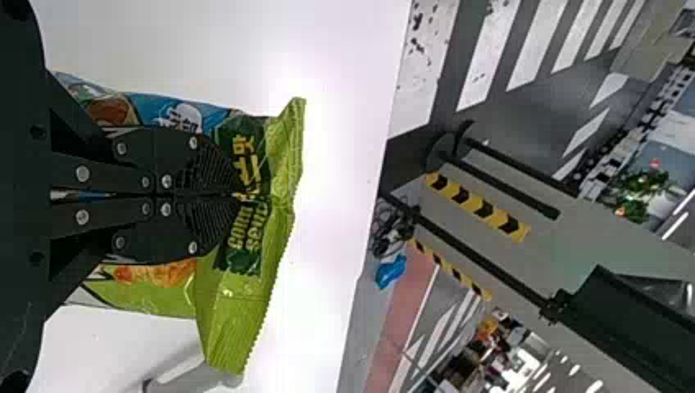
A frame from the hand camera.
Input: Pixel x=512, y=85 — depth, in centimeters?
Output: 294.5 cm
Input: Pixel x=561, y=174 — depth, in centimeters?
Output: 713.0 cm
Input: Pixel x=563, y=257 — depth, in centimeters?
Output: 215.3 cm
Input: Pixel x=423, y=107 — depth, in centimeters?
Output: 214.5 cm
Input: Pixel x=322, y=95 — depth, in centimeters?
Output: 48.8 cm
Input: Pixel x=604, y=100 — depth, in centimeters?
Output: 618.4 cm
